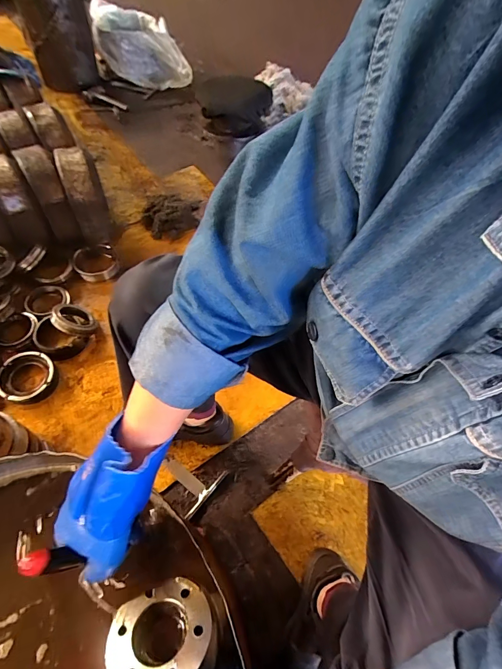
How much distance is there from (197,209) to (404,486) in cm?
98.1

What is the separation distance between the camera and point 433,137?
17.3 cm

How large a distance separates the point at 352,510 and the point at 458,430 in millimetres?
593

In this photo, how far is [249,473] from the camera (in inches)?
29.51

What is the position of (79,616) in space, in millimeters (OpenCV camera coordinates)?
(-207, 341, 375)

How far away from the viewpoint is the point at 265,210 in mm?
244

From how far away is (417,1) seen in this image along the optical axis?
164 mm

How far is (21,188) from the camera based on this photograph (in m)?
0.853

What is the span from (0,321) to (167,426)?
2.425 ft

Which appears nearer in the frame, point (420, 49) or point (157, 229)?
point (420, 49)

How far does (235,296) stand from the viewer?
27.7 centimetres

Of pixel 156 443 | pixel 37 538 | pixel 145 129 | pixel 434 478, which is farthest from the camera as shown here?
pixel 145 129

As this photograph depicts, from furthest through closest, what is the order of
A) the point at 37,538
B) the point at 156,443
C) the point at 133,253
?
the point at 133,253, the point at 37,538, the point at 156,443

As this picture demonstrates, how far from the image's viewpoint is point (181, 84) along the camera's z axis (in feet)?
3.704

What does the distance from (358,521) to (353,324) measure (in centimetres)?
65.4

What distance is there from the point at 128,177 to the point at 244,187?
98.3cm

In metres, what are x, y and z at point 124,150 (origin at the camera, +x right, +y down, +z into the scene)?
(-0.397, -0.564, 1.105)

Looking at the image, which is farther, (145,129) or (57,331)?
(145,129)

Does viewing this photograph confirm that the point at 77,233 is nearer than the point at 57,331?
No

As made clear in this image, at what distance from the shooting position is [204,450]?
759 mm

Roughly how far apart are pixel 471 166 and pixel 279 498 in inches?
27.54

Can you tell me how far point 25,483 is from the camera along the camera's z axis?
0.445 metres

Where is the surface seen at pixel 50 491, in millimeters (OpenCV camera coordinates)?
(-277, 218, 442)
